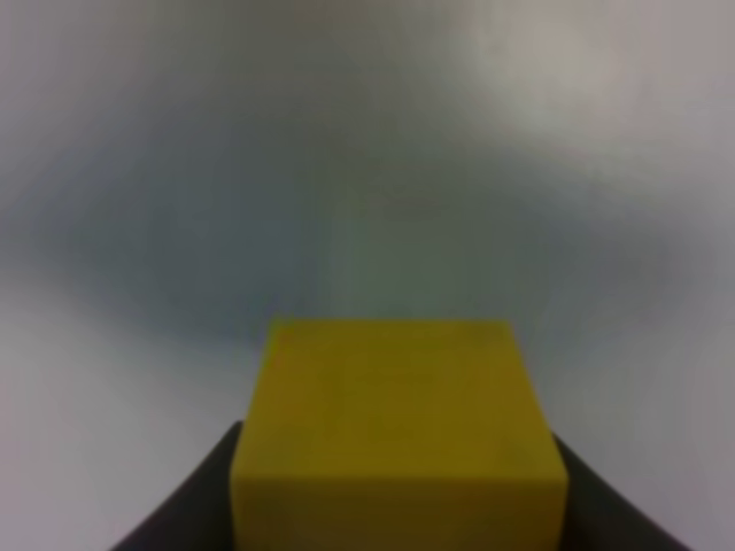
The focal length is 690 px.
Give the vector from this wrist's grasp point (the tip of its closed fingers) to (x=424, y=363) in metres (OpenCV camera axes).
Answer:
(0.005, -0.017, -0.014)

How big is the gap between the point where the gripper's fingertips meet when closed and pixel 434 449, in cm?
3.5

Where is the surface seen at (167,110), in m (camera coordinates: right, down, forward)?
(-0.041, -0.033, 0.138)

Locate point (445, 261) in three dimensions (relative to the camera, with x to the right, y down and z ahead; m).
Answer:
(0.015, -0.004, 0.146)

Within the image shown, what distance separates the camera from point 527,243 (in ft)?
0.468

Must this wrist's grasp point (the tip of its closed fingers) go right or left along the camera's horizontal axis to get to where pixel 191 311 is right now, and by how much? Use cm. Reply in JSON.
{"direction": "left", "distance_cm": 4.4}

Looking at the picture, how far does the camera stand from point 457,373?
108mm

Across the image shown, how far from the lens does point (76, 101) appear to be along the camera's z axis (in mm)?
139

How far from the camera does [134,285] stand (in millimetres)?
155

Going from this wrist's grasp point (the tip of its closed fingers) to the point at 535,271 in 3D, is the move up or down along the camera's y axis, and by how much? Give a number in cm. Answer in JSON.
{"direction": "up", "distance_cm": 3.2}

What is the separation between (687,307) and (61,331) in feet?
0.451

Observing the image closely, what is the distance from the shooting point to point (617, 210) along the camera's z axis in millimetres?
139

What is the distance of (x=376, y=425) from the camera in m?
0.094

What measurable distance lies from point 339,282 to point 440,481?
0.232ft

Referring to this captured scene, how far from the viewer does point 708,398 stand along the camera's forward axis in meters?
0.154

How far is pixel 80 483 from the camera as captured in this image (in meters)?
0.180

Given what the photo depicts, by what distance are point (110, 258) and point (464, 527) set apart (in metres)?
0.101

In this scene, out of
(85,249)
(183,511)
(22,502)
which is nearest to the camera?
(183,511)

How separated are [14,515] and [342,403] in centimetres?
13.5

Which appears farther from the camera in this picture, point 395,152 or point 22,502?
point 22,502

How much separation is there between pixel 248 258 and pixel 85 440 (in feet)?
0.220

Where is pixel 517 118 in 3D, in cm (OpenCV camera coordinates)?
(2.7, -3.1, 13.3)

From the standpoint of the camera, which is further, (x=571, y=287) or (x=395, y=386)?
(x=571, y=287)

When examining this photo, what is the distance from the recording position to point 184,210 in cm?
14.7

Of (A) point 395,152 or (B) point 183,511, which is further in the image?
(A) point 395,152

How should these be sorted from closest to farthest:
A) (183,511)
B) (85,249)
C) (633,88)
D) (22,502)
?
(183,511) → (633,88) → (85,249) → (22,502)

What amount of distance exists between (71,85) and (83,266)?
0.128 ft
